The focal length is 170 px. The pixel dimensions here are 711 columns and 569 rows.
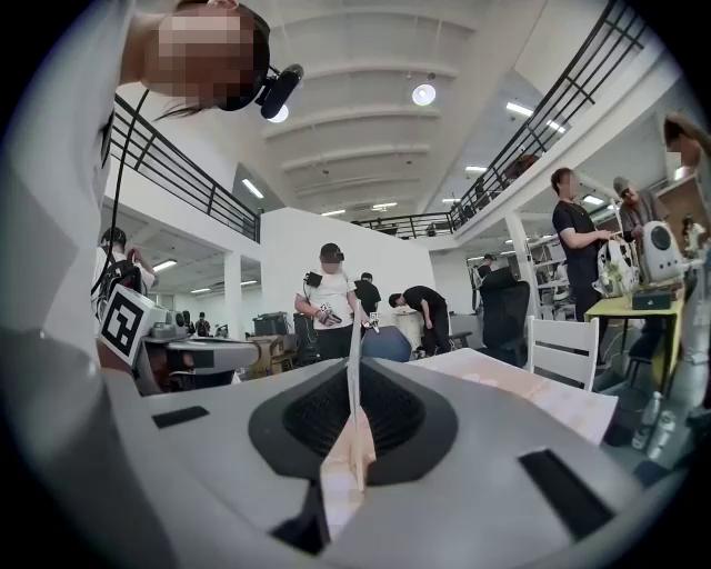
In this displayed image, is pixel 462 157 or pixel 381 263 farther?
pixel 462 157

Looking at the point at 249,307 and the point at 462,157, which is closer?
the point at 462,157

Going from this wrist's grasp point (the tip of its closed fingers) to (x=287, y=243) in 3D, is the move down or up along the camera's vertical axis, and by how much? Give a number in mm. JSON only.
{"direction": "up", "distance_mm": 900}

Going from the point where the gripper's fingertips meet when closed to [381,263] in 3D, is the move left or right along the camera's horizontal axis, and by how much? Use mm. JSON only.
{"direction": "right", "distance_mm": 475}

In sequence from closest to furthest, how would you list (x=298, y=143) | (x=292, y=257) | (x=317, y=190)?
(x=292, y=257), (x=298, y=143), (x=317, y=190)

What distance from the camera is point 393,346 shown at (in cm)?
145.4

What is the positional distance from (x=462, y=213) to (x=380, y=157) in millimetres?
3453

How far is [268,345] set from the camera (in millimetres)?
2484

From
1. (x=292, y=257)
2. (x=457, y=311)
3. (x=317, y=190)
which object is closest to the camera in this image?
(x=292, y=257)

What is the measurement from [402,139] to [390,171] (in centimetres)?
144.7

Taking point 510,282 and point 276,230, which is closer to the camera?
point 510,282

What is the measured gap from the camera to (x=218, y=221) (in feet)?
8.127

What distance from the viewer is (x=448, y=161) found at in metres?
4.309

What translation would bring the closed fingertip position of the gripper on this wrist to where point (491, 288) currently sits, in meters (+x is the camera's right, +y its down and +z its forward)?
(1.162, 0.024, 1.140)

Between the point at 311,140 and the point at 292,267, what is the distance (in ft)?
13.750

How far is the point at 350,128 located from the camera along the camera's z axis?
409.9cm

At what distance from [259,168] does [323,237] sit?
331.9 cm

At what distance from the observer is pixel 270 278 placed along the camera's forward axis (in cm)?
372.5

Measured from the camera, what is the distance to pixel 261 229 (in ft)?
12.822

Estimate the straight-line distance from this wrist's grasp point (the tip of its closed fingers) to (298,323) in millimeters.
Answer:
3062

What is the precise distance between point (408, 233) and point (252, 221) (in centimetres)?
472.4

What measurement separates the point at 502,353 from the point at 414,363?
75.0 cm

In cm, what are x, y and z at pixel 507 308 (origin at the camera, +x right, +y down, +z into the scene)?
(118.2, 23.1, 108.0)

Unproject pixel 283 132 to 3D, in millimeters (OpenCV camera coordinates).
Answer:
(-2266, -4420, 3855)

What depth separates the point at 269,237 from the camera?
12.658ft

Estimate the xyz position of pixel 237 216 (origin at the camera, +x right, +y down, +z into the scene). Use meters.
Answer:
(-2.746, -1.429, 3.175)

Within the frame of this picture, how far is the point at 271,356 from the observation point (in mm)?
2416
